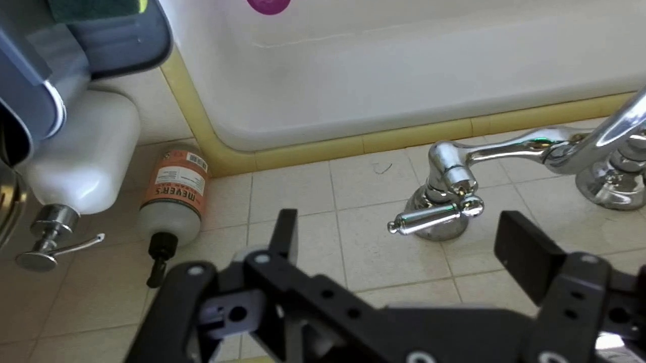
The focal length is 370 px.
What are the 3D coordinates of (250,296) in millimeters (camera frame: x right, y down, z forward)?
(-23, 35, 113)

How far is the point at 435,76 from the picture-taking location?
53.3 centimetres

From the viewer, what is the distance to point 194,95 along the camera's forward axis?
0.438m

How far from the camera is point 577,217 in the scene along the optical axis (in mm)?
408

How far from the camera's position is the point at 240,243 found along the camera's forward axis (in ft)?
1.437

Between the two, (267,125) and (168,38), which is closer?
(168,38)

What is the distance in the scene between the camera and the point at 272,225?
0.451 m

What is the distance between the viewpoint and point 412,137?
0.517 meters

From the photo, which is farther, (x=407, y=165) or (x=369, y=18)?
(x=369, y=18)

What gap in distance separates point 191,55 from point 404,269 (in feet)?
1.096

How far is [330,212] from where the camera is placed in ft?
1.489

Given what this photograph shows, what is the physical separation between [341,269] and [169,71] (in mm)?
287

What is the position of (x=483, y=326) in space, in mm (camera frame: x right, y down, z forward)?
(38, 35, 89)

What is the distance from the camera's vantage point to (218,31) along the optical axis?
0.498m

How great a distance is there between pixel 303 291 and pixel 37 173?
334mm

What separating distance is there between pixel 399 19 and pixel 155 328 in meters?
0.569

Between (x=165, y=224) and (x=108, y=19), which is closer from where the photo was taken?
(x=108, y=19)

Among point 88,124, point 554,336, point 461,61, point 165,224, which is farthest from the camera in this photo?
point 461,61

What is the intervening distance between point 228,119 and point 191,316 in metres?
0.433

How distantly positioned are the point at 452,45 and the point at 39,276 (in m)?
0.628

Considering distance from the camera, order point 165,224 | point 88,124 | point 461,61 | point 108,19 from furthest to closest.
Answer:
point 461,61, point 165,224, point 88,124, point 108,19

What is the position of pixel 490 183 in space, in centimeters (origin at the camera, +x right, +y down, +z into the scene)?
(20.2, 0.1, 45.5)

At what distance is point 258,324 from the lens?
0.381 feet
